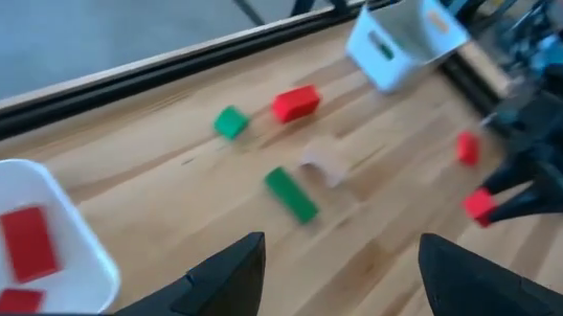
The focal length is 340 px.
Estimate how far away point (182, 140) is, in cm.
40.7
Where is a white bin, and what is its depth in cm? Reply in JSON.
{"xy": [406, 36], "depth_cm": 67.9}
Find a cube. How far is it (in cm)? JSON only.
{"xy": [232, 121], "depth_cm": 42.3}
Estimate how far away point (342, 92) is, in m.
0.55
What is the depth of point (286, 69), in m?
0.52
